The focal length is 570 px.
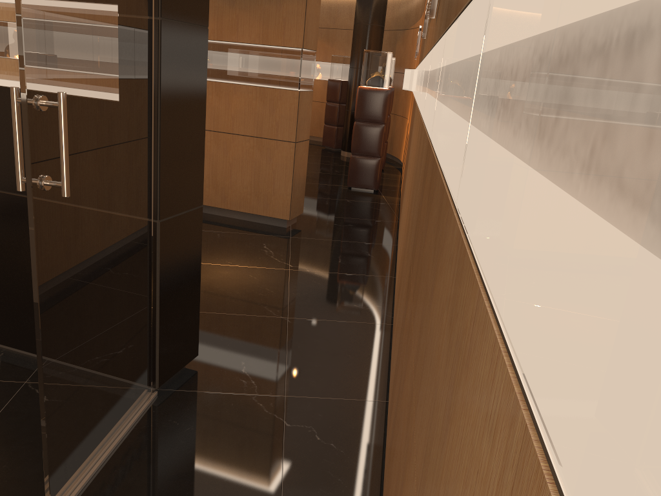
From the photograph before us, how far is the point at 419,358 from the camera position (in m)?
1.39

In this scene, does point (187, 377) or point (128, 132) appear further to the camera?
point (187, 377)

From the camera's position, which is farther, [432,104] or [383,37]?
[383,37]

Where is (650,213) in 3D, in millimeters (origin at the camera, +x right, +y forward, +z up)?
(150, 269, 16)

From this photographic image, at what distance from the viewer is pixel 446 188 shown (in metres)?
1.28

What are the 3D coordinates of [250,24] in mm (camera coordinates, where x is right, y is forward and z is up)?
(-797, 5724, 2230)

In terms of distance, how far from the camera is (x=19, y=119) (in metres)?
1.74

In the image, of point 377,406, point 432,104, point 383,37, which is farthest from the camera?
point 383,37

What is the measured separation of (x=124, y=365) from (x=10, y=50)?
61.2 inches

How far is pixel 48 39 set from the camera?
1.72 metres

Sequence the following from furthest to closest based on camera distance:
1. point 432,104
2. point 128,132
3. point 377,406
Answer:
point 377,406 > point 432,104 > point 128,132

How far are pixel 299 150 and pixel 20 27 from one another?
14.7ft

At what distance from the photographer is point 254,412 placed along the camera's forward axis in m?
2.88

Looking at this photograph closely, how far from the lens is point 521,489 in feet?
1.31

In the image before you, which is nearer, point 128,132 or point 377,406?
point 128,132

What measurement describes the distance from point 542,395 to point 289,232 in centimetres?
570

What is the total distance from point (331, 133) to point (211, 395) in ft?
33.6

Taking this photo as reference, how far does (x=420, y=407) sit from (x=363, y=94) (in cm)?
743

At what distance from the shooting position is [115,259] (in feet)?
7.63

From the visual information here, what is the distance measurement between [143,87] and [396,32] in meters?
10.4

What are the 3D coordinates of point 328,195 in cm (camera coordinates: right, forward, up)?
(-2, 807, 74)

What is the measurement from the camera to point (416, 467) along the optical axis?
1.13 metres

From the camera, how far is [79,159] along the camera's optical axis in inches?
77.5
